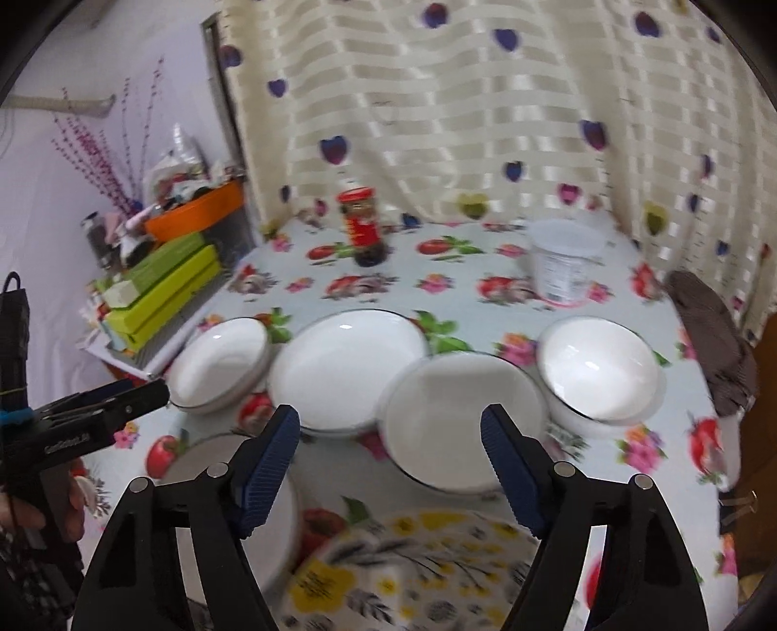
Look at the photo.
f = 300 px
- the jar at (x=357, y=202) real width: 5.5 centimeters
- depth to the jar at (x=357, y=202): 45.3 centimeters
